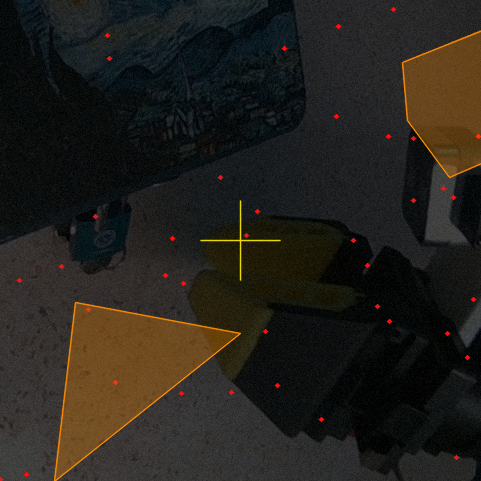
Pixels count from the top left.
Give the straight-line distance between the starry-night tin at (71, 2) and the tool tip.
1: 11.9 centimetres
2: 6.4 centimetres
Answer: 1
